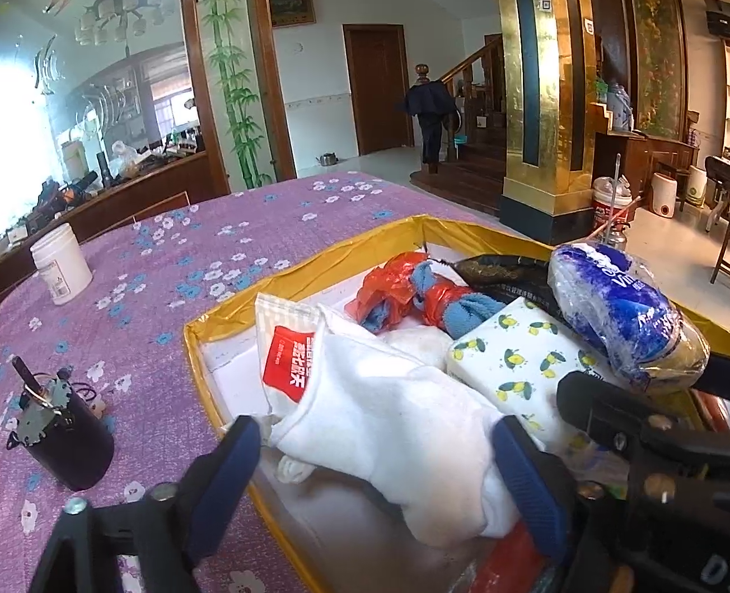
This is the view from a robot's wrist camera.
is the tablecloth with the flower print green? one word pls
Purple

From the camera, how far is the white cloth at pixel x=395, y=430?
106 millimeters

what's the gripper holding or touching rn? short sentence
It looks to be at the white cloth between its jaws, but it's not clear if it has a grip on it.

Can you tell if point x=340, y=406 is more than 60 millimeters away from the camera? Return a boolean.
true

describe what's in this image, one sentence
A gripper is over a yellow-edged box of cloths and wrapped items on a flowered tablecloth, in a room with a staircase, a wooden door and a gold pillar.

